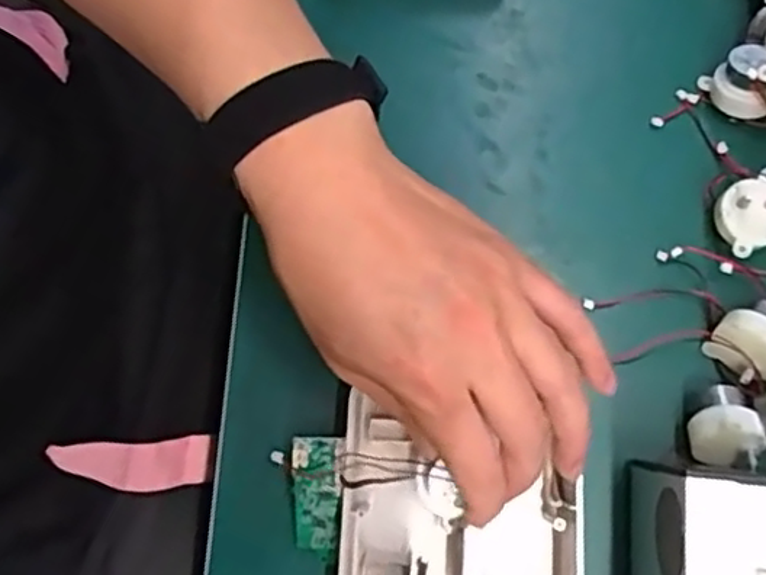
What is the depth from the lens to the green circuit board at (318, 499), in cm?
35.2
